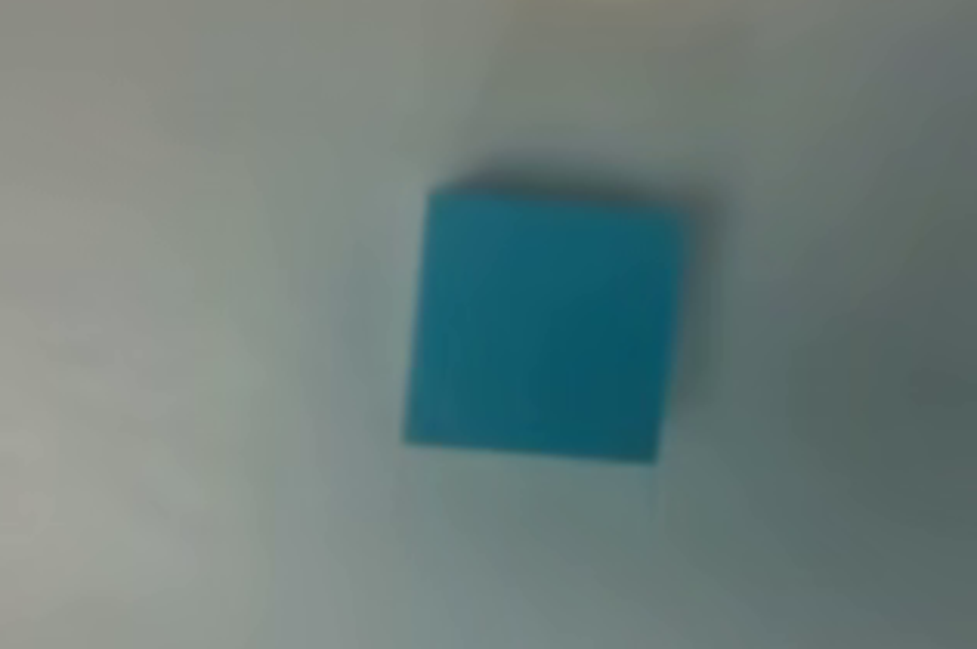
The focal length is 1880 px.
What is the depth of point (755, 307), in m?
0.338
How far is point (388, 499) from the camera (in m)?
0.336
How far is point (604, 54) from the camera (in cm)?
33.3
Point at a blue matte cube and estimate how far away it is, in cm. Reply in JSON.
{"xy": [545, 295], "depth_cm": 29.6}
